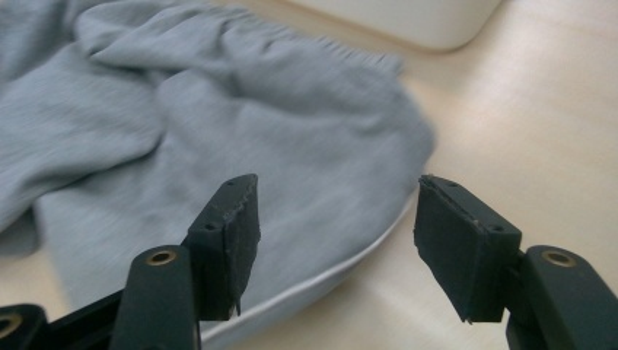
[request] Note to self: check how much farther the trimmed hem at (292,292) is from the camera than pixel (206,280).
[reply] 7.7 cm
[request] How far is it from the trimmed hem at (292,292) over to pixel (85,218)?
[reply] 13.8 cm
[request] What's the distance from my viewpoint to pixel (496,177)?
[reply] 19.0 cm
